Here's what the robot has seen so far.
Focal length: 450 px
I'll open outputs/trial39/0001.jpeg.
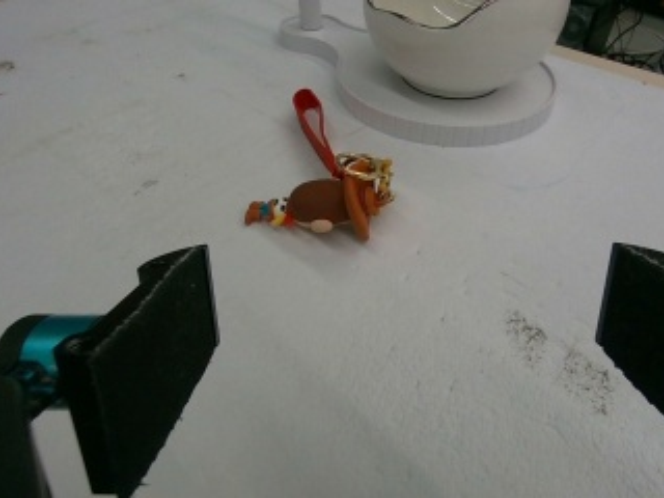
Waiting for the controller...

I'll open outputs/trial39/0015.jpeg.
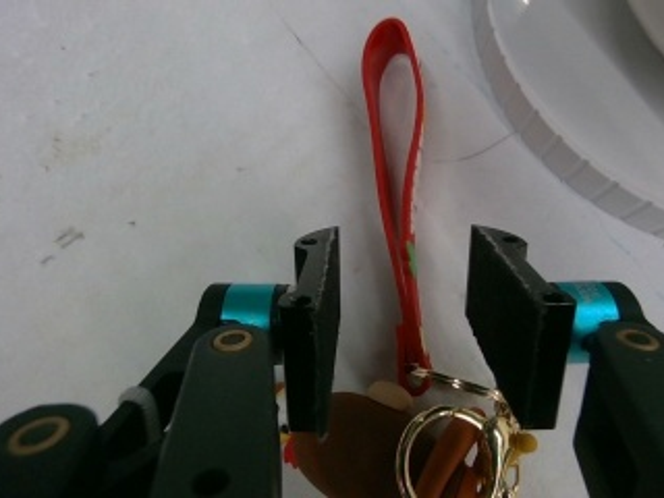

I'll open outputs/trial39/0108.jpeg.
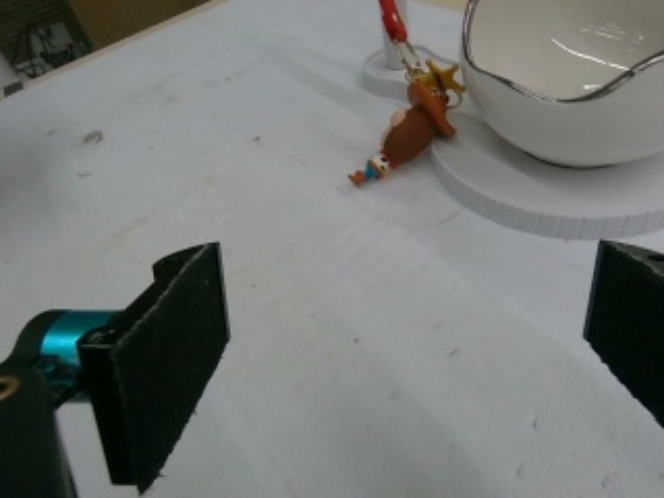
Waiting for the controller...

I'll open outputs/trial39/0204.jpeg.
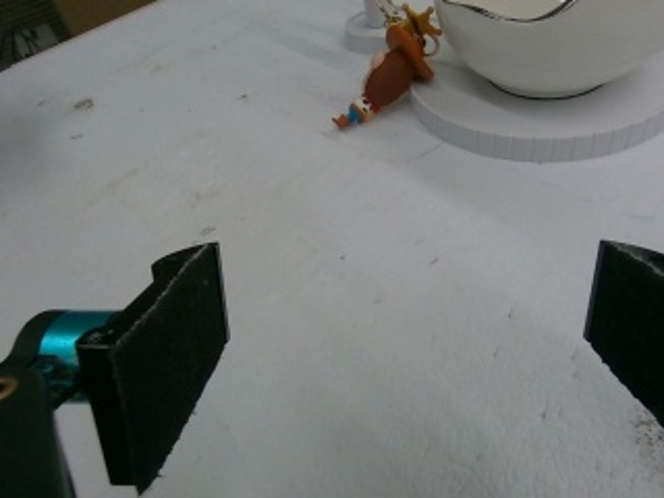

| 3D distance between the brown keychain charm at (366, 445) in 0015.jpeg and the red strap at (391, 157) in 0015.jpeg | 8.5 centimetres |
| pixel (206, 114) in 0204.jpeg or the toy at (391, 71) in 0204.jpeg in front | The toy at (391, 71) in 0204.jpeg |
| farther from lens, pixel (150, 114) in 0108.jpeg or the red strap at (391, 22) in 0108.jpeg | Pixel (150, 114) in 0108.jpeg |
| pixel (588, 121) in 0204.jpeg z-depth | 22.9 centimetres |
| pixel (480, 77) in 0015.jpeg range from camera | 14.5 centimetres |
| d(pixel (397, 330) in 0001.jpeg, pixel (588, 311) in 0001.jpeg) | 8.8 centimetres |
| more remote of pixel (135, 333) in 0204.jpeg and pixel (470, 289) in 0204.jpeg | Pixel (470, 289) in 0204.jpeg |
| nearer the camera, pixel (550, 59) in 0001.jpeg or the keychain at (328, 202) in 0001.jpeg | The keychain at (328, 202) in 0001.jpeg |
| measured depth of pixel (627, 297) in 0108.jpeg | 8.4 centimetres |
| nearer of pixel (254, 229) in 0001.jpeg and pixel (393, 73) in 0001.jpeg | Pixel (254, 229) in 0001.jpeg |
